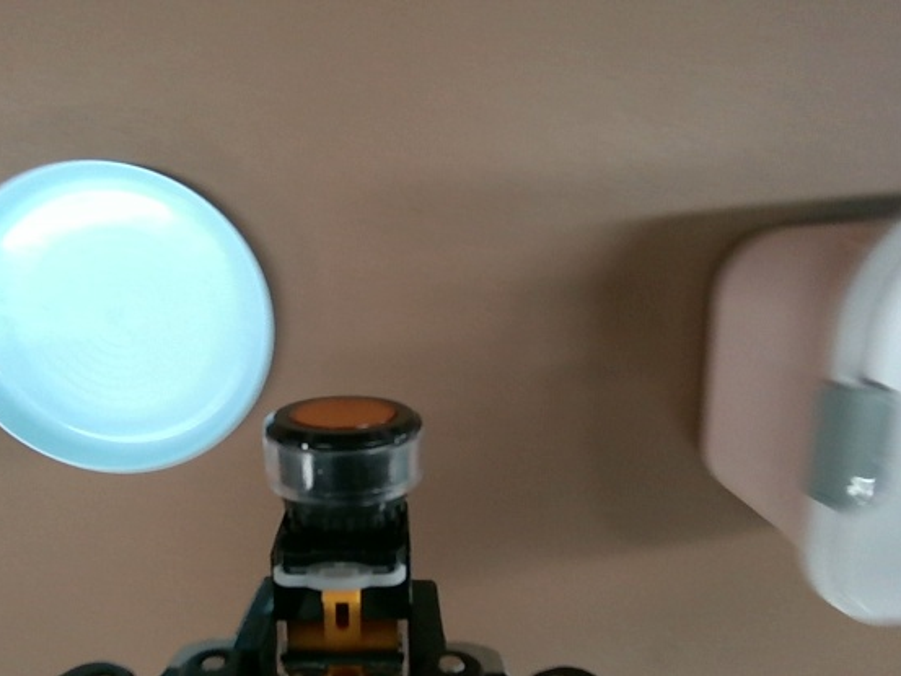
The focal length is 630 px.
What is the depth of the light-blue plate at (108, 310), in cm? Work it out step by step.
Actual size: about 18.5 cm
Opposite edges: (105, 162), (105, 469)
Size in pixels = 469 - 162 = 307 px
Depth = focal length * actual size / size in pixels = 630 * 18.5 / 307 = 38.0 cm
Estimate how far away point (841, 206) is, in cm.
44.1
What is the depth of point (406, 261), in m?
0.406
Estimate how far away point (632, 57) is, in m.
0.391
